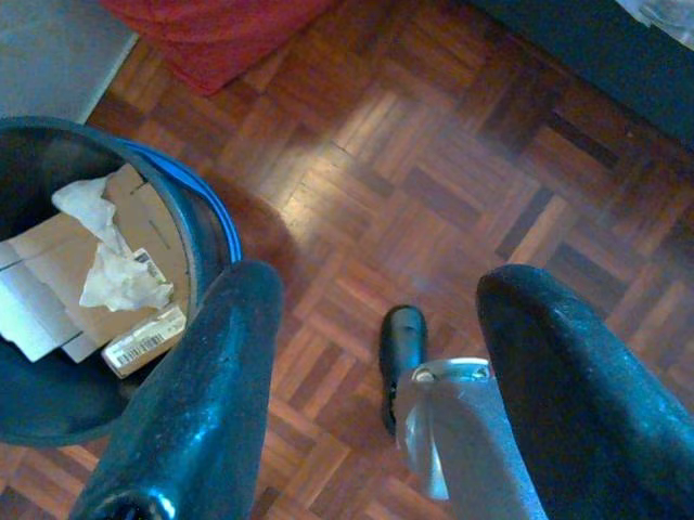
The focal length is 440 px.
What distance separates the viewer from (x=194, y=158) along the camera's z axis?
2.199 feet

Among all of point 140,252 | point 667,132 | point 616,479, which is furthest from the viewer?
point 667,132

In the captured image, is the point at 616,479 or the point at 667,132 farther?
the point at 667,132

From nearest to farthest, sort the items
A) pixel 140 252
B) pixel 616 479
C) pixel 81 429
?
pixel 616 479 → pixel 81 429 → pixel 140 252

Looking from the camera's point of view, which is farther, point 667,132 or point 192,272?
point 667,132

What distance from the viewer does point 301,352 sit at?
0.681 m

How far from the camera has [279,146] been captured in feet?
2.168

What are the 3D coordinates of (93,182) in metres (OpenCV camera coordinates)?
(-0.305, -0.093, 0.516)

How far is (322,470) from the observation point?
0.690 metres

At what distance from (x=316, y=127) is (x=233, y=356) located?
2.063ft

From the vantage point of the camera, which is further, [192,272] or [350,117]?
[350,117]

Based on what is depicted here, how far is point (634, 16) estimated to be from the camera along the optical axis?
0.460 meters

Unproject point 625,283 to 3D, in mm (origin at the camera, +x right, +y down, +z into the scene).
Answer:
(414, 34, 655)

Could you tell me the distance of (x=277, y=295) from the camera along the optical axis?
9.6 cm

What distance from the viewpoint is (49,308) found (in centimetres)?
52.9

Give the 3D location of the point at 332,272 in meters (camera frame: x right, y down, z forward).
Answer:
(-0.027, 0.018, 0.670)

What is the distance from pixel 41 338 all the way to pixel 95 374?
75mm

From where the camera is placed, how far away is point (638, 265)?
0.652m

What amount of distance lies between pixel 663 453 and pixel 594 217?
68.5cm

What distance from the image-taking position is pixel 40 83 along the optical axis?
544mm

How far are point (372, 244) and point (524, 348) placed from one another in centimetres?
58.4

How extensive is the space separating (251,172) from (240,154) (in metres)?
0.032
